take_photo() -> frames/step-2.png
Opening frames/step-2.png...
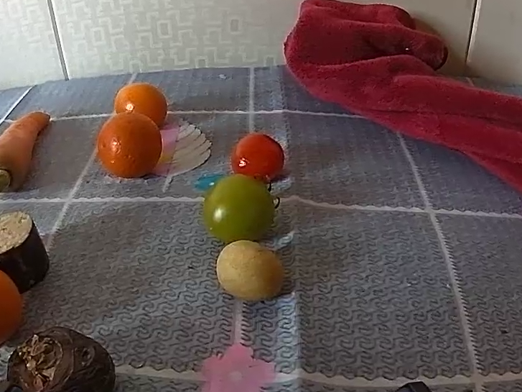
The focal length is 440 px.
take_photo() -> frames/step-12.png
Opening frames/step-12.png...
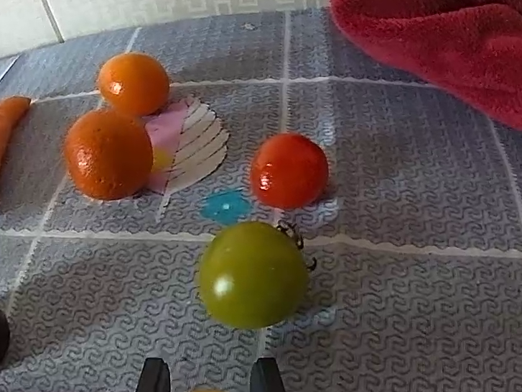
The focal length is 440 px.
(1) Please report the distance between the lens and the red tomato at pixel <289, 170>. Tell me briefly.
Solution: 6.2 inches from the camera.
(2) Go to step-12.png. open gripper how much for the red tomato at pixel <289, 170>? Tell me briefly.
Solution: I'd estimate 1.2 inches.
